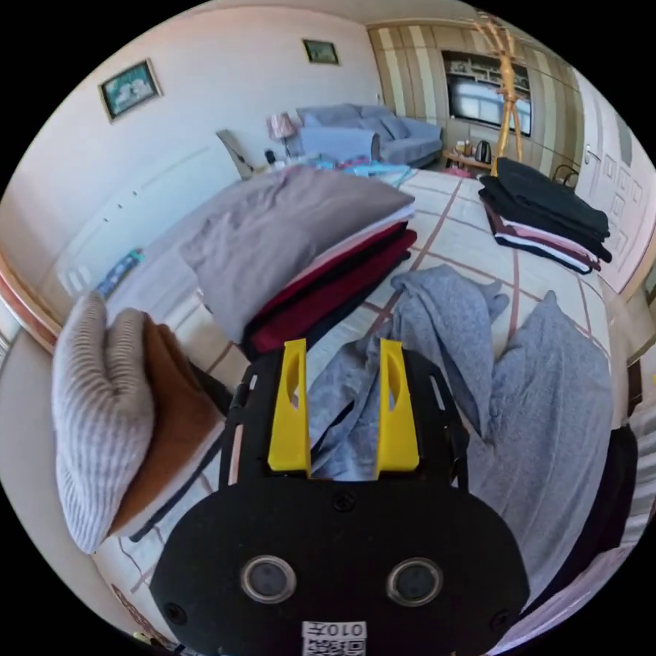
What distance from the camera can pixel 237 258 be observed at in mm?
244

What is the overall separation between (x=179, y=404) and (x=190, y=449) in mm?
75

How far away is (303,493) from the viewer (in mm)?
45

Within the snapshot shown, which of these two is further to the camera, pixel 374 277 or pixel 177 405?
pixel 374 277

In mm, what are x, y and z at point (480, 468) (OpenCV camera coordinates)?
(176, 158, 160)

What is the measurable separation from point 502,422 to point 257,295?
0.330 metres

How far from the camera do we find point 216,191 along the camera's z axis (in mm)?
1573

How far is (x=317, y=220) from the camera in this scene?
0.235 metres

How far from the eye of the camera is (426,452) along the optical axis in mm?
59

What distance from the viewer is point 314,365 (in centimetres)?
32.4

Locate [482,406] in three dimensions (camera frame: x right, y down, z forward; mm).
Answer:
(186, 91, 193)

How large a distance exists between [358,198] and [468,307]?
21.6 cm

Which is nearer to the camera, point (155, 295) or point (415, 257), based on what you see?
point (415, 257)

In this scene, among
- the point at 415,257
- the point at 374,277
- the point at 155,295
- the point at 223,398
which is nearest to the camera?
the point at 223,398

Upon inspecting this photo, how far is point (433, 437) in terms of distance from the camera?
0.209 ft

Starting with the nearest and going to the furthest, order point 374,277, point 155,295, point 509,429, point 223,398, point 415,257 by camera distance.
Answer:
point 509,429 → point 223,398 → point 374,277 → point 415,257 → point 155,295

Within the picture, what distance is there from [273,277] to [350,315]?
7.24 inches

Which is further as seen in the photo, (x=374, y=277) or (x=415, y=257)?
(x=415, y=257)

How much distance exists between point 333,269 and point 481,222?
1.752ft

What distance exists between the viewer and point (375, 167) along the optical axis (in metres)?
0.768

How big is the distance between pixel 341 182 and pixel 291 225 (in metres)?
0.142

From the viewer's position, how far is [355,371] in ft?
0.807

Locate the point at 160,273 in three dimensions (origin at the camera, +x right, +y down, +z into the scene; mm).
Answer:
(-836, -290, 813)
